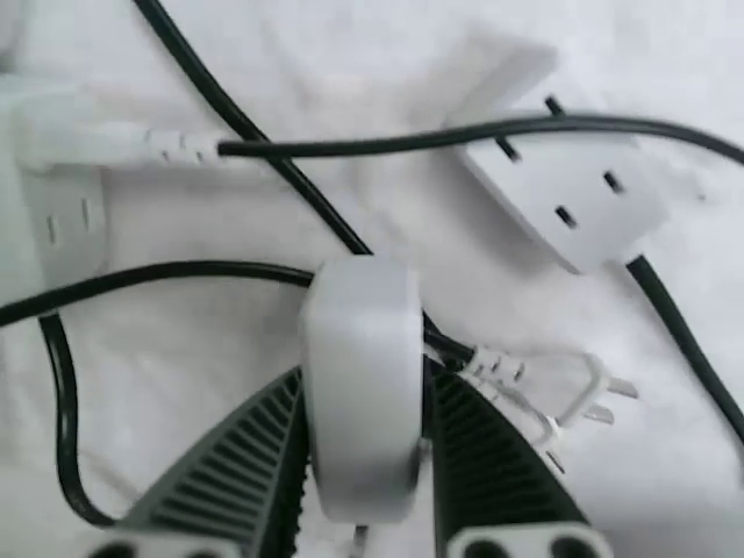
If the white outlet socket seen at (569,185) is pushed straight away from the white rounded plug seen at (360,337), which way does the white outlet socket seen at (569,185) slide in the image, left or right? Right.
To line the loose two-prong plug seen at (569,391) up vertically with the white rounded plug seen at (360,337) in the picture, must the loose two-prong plug seen at (569,391) slide to the right? No.
If the screen darkens row by row starting at the bottom, which of the white outlet socket seen at (569,185) or the loose two-prong plug seen at (569,391) goes dark first? The loose two-prong plug.
